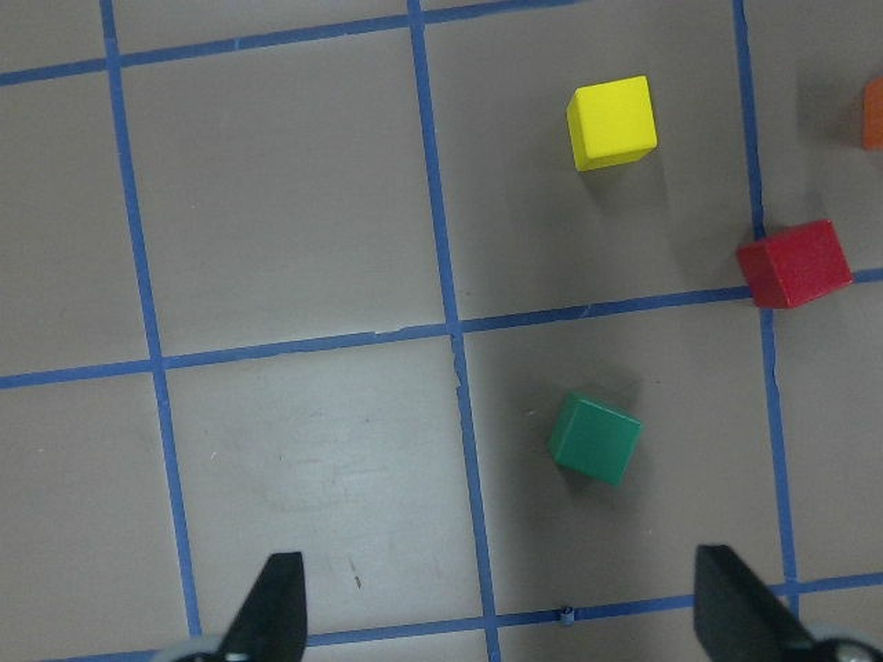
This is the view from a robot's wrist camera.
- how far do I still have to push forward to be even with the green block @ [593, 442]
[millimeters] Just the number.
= 288
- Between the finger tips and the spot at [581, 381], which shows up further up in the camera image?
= the spot at [581, 381]
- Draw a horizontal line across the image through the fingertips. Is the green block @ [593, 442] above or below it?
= above
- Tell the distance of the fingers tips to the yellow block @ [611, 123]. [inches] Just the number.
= 14.2
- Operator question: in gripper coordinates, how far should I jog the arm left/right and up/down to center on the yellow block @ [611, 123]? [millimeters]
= 100 to the right; 170 up
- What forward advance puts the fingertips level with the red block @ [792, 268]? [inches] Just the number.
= 11.6
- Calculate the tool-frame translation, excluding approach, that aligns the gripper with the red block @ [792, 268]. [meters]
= 0.226 to the right; 0.070 up
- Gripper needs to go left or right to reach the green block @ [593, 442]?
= right
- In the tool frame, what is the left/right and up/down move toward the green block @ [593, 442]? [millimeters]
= 90 to the right; 52 down
